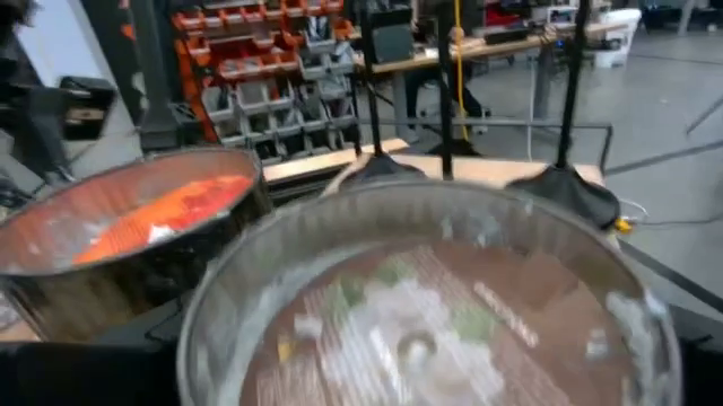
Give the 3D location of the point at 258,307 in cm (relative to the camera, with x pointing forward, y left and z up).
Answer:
(9.0, 2.6, -2.5)

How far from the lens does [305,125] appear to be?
2375 mm

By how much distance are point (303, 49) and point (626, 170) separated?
88.79 inches

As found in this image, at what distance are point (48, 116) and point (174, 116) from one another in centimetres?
24.2

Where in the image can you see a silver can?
(429, 305)

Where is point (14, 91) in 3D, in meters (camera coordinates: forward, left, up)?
(0.242, 0.234, 0.077)

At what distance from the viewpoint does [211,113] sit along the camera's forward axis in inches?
86.92

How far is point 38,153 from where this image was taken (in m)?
0.238

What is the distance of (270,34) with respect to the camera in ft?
7.128

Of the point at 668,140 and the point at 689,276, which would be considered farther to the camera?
the point at 668,140

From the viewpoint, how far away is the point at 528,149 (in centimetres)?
294.9

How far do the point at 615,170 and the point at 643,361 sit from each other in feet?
9.477

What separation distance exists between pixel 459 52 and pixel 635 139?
65.46 inches

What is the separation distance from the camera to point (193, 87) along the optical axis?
2.212m

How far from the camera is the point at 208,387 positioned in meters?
0.070

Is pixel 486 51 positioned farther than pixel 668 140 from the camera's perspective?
No

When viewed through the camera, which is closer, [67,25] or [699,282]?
[699,282]

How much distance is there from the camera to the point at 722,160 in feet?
7.767
